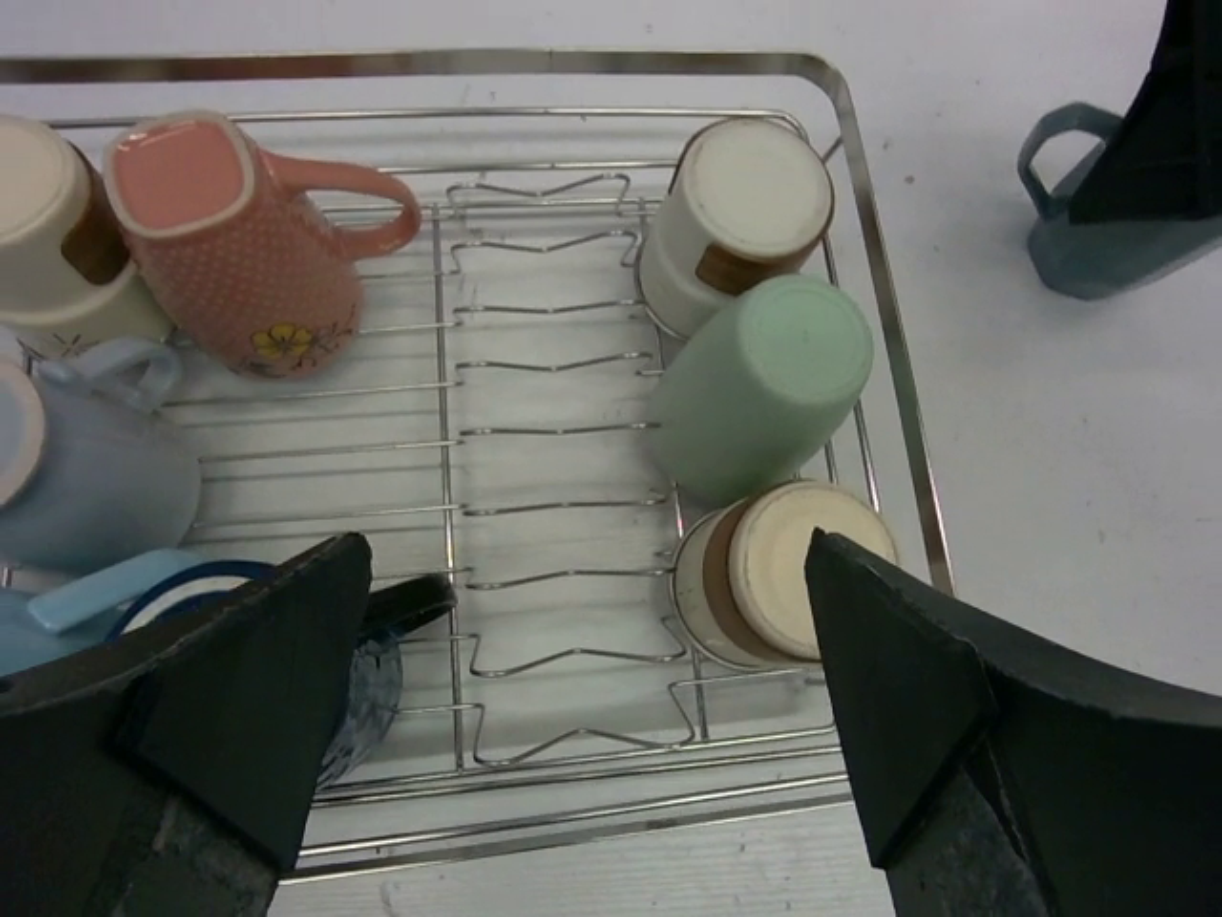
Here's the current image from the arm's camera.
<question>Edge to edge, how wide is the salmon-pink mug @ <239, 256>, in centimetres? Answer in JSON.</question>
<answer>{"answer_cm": 10.5}</answer>
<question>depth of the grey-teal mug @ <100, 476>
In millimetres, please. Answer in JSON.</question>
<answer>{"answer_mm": 277}</answer>
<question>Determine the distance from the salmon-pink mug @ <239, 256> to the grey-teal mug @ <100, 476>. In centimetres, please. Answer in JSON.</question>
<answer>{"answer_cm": 9.8}</answer>
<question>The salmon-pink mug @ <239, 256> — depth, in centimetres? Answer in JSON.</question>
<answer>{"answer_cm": 27.1}</answer>
